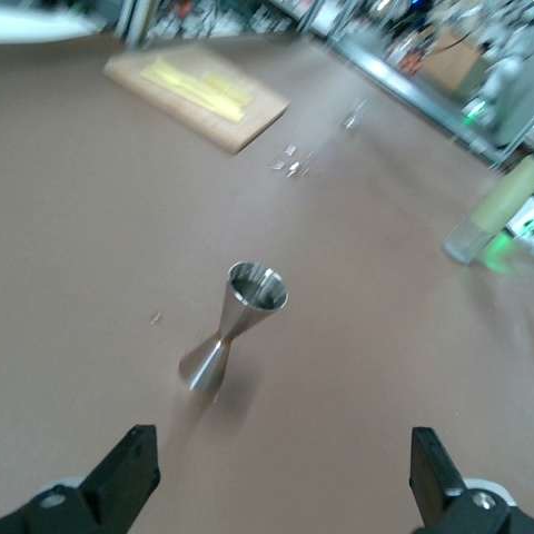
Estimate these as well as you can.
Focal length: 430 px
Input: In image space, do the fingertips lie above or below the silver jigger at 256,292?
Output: The fingertips appear below the silver jigger at 256,292 in the frame.
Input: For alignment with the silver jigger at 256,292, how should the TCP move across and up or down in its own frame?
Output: Go 3.3cm left and 3.2cm up.
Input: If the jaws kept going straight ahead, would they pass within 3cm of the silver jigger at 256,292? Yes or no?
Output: no
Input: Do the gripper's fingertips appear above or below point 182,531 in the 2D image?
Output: The gripper's fingertips appear above point 182,531 in the 2D image.
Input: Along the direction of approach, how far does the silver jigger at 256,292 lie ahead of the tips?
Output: Around 16.8cm forward.
